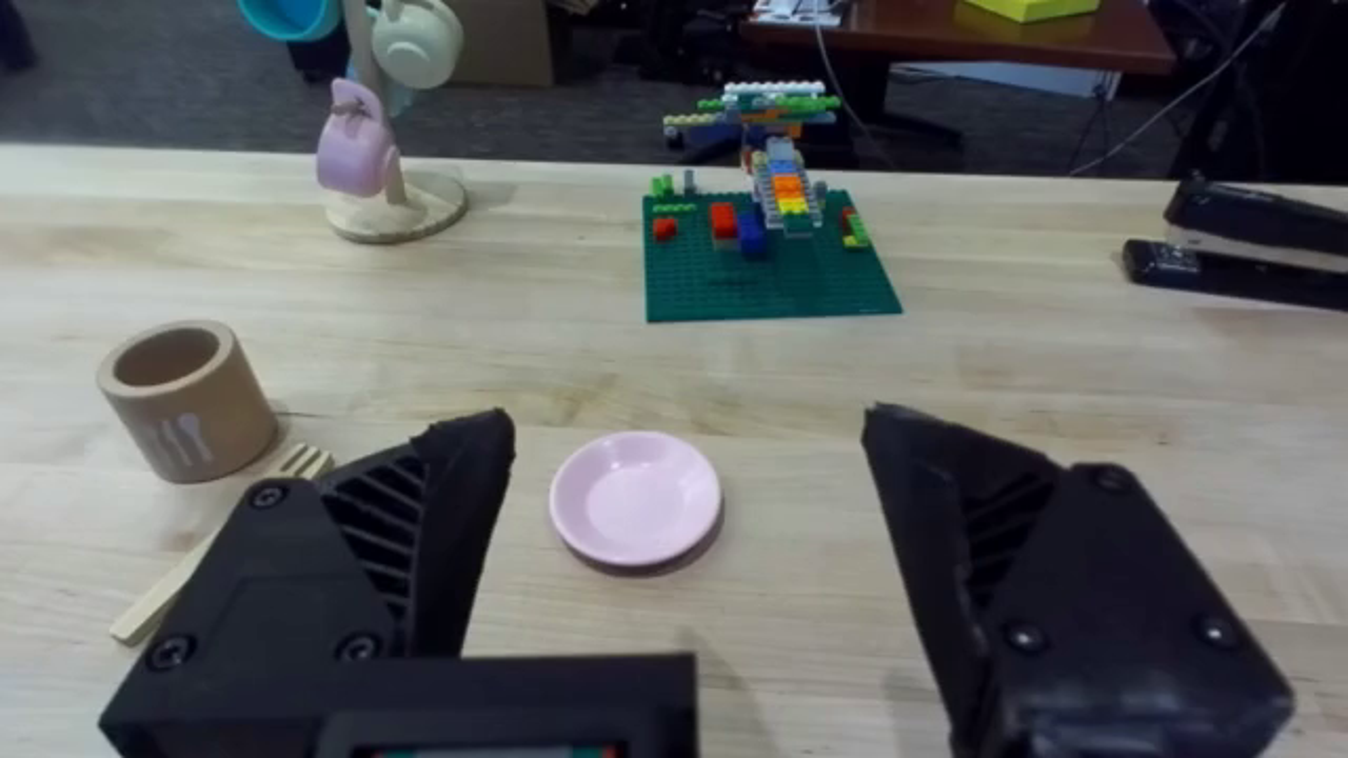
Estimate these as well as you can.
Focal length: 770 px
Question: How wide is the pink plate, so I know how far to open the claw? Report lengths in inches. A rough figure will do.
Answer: Probably around 3 inches.

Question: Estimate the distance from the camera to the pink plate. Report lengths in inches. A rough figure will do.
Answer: Approximately 14 inches.

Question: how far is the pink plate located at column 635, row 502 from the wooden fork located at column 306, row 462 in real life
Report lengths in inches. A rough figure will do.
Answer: Estimated: 7 inches.

